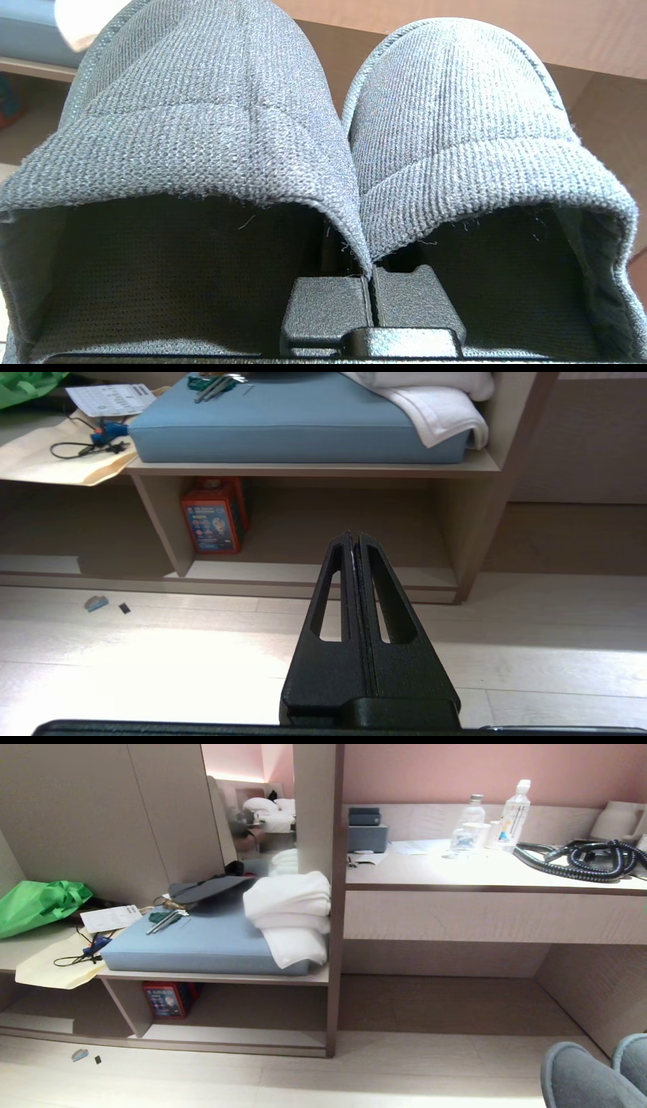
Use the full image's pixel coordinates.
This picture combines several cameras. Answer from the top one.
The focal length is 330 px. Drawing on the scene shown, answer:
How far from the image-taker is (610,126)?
97.8 cm

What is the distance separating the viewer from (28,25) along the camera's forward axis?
24.21 inches

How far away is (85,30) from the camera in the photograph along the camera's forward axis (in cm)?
59.8

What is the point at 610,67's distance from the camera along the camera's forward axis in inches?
21.70

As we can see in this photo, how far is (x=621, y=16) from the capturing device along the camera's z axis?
49.5 centimetres

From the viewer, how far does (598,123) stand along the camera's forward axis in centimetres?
102.4

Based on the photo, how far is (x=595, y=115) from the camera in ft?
3.421

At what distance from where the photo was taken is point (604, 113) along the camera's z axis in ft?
3.300

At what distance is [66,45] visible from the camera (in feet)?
2.084
